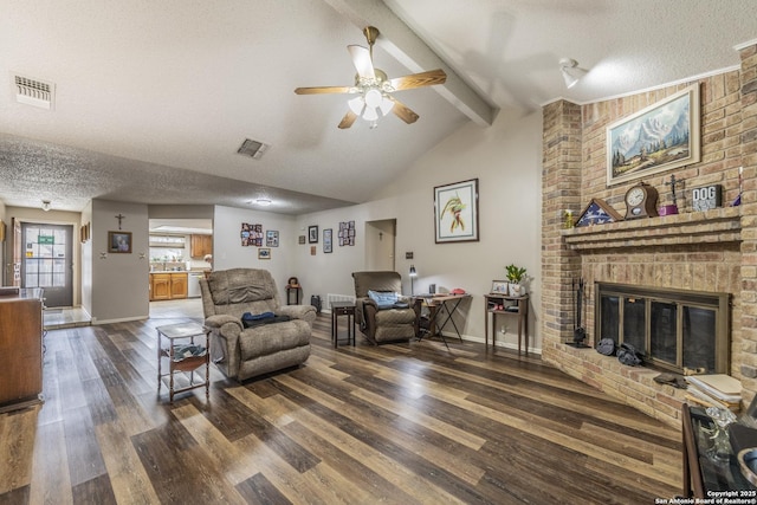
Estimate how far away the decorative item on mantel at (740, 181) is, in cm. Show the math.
Edges: (742, 167), (735, 206)
Real span ≈ 26.2 cm
Span in the image = √((742 − 735)² + (206 − 167)²) = 40 px
Focal length ≈ 310 px
Distance = focal length × real span / span in the image = 310 × 26.2 / 40 = 203.1 cm
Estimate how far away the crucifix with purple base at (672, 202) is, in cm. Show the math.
Edges: (673, 173), (665, 215)
Real span ≈ 34.0 cm
Span in the image = √((673 − 665)² + (215 − 173)²) = 43 px
Distance = focal length × real span / span in the image = 310 × 34.0 / 43 = 245.1 cm
